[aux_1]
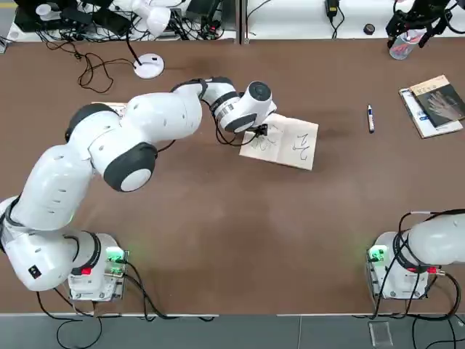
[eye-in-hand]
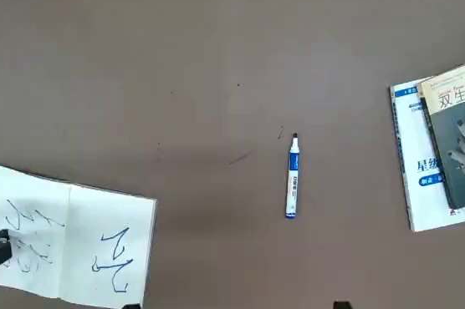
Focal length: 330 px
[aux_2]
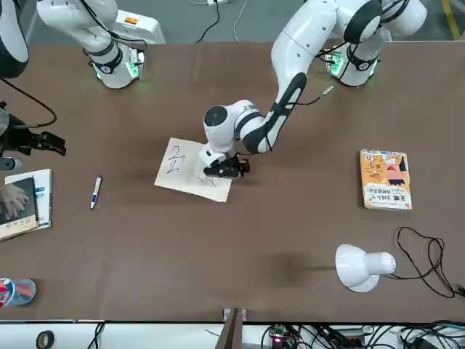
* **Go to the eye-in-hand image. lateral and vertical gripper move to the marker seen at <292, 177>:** 6.2 centimetres to the right; 3.4 centimetres up
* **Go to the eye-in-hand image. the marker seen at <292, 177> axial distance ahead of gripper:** 36.3 centimetres
